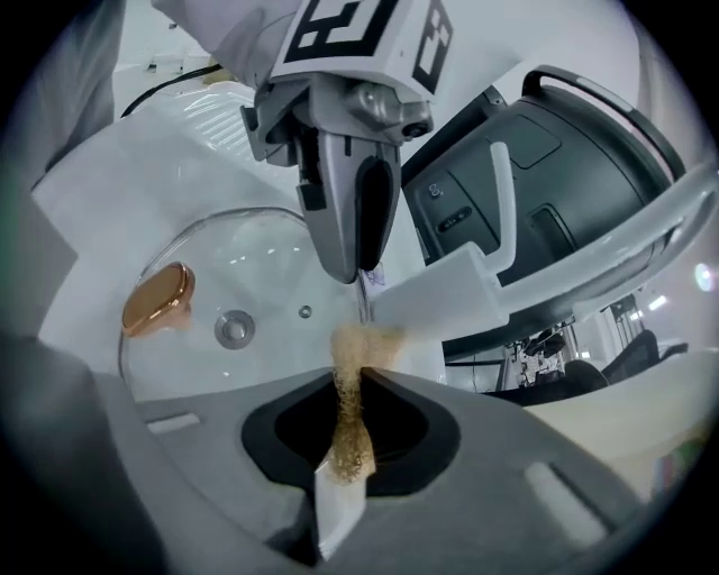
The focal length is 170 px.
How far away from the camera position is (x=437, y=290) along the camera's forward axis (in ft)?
0.318

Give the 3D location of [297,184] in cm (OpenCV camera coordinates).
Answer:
(-10.5, -16.6, 25.6)

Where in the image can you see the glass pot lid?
(224,270)

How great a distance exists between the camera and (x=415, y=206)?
455 millimetres

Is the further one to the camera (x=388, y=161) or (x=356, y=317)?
(x=356, y=317)

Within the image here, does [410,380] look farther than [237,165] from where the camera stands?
No

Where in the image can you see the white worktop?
[147, 169]

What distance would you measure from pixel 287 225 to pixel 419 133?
0.248 meters

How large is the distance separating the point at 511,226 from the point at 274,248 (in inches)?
11.84

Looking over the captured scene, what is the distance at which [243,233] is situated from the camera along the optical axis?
253 mm

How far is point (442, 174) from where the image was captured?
398mm

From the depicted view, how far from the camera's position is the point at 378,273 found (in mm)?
205

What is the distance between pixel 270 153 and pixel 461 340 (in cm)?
45.5

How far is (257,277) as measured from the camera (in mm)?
251

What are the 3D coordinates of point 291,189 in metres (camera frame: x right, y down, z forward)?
(-0.109, -0.152, 0.246)

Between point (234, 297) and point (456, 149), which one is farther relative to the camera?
point (456, 149)

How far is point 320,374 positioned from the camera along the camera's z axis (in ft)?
0.295

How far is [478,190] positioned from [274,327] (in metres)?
0.481

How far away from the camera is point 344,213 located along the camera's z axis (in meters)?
0.101
